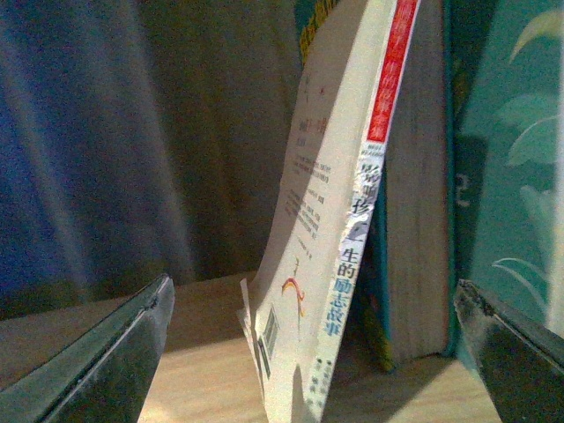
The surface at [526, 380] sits 7.6cm from the camera.
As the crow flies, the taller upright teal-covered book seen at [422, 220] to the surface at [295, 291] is 8.5cm.
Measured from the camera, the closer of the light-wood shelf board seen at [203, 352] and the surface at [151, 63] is the light-wood shelf board seen at [203, 352].
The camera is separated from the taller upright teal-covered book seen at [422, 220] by 20.5cm.
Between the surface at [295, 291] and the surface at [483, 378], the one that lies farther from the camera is the surface at [295, 291].
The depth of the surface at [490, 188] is 17.2cm.
